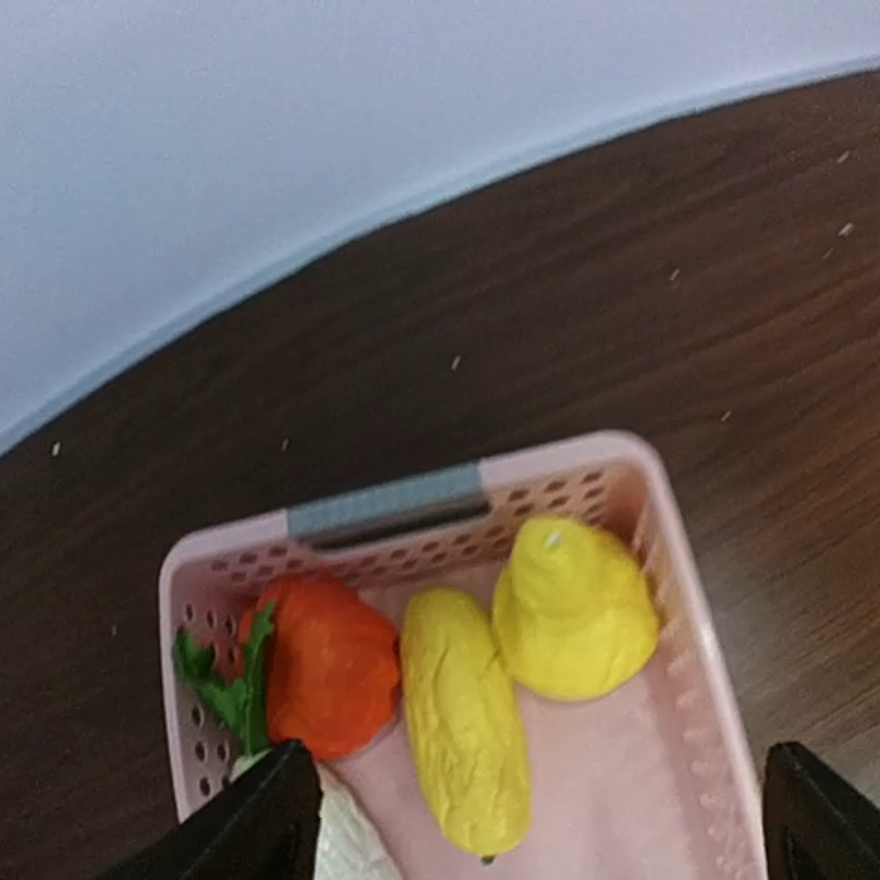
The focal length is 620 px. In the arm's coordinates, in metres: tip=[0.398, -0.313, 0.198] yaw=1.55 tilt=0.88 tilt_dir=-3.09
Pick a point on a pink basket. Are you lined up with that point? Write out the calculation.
Pink basket: at (643, 777)
Spot straight below the gripper: (578, 754)
Error right in the picture ≈ 0.029 m
Error up in the picture ≈ -0.011 m
Picture right, in the arm's axes = (cos(yaw), sin(yaw)) = (cos(1.55), sin(1.55)) = (0.021, 1.000)
Picture up, in the arm's axes = (-sin(yaw), cos(yaw)) = (-1.000, 0.021)
Move = error right * picture right + error up * picture up = 0.029 * (0.021, 1.000) + (-0.011) * (-1.000, 0.021) = (0.012, 0.029) m
New position = tip + move = (0.398, -0.313) + (0.012, 0.029) = (0.410, -0.284) m
Distance to move = sqrt(0.012^2 + 0.029^2) = 0.031 m
Lined up (within 0.02 m)? 0.031 >= 0.02, so no
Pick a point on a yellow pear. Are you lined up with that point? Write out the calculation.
Yellow pear: at (575, 617)
Spot straight below the gripper: (578, 754)
Error right in the picture ≈ 0.001 m
Error up in the picture ≈ 0.051 m
Picture right, in the arm's axes = (cos(yaw), sin(yaw)) = (cos(1.55), sin(1.55)) = (0.021, 1.000)
Picture up, in the arm's axes = (-sin(yaw), cos(yaw)) = (-1.000, 0.021)
Move = error right * picture right + error up * picture up = 0.001 * (0.021, 1.000) + 0.051 * (-1.000, 0.021) = (-0.051, 0.002) m
New position = tip + move = (0.398, -0.313) + (-0.051, 0.002) = (0.347, -0.311) m
Distance to move = sqrt((-0.051)^2 + 0.002^2) = 0.051 m
Lined up (within 0.02 m)? 0.051 >= 0.02, so no
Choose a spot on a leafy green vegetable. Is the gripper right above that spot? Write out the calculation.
Leafy green vegetable: at (238, 704)
Spot straight below the gripper: (578, 754)
Error right in the picture ≈ -0.134 m
Error up in the picture ≈ 0.013 m
Picture right, in the arm's axes = (cos(yaw), sin(yaw)) = (cos(1.55), sin(1.55)) = (0.021, 1.000)
Picture up, in the arm's axes = (-sin(yaw), cos(yaw)) = (-1.000, 0.021)
Move = error right * picture right + error up * picture up = -0.134 * (0.021, 1.000) + 0.013 * (-1.000, 0.021) = (-0.016, -0.134) m
New position = tip + move = (0.398, -0.313) + (-0.016, -0.134) = (0.382, -0.447) m
Distance to move = sqrt((-0.016)^2 + (-0.134)^2) = 0.135 m
Lined up (within 0.02 m)? 0.135 >= 0.02, so no
